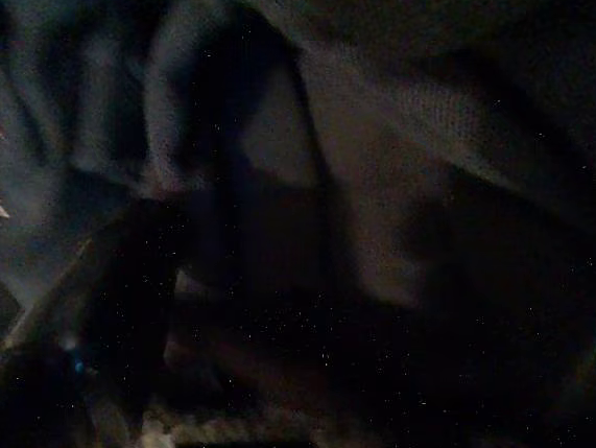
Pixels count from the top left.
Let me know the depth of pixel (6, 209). 10.3 centimetres
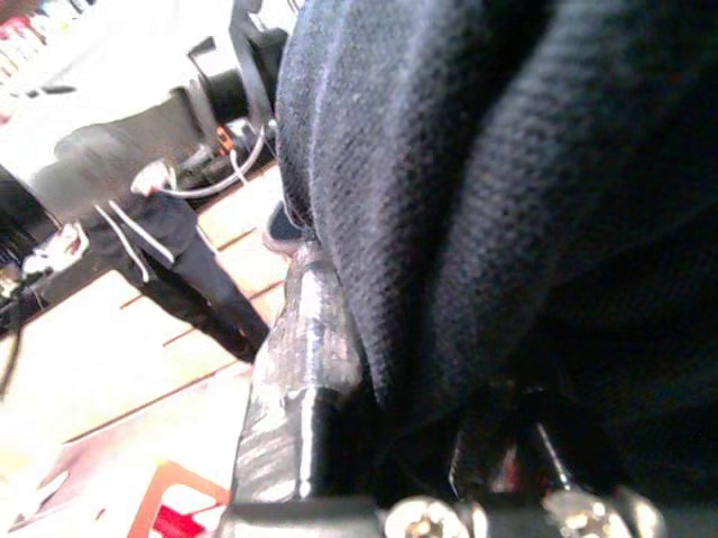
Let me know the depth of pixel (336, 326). 6.2 centimetres
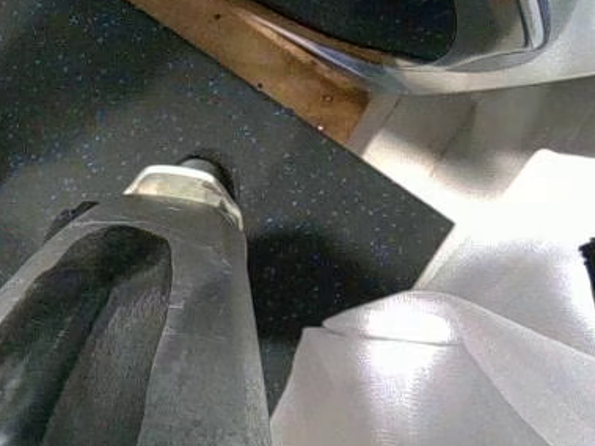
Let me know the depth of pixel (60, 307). 6.9 centimetres
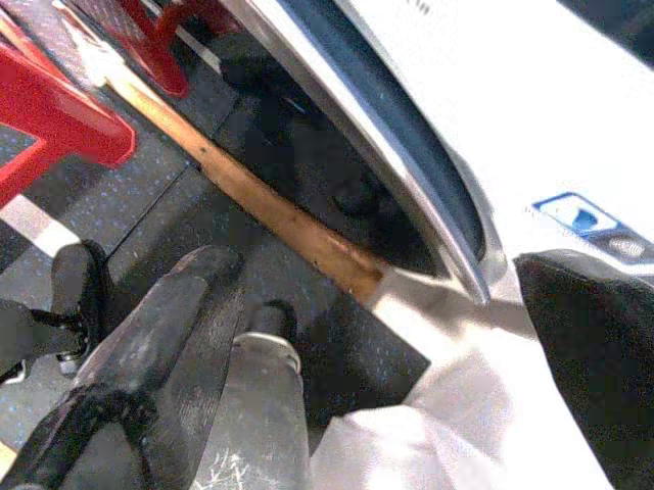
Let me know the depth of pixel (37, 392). 60.0 centimetres
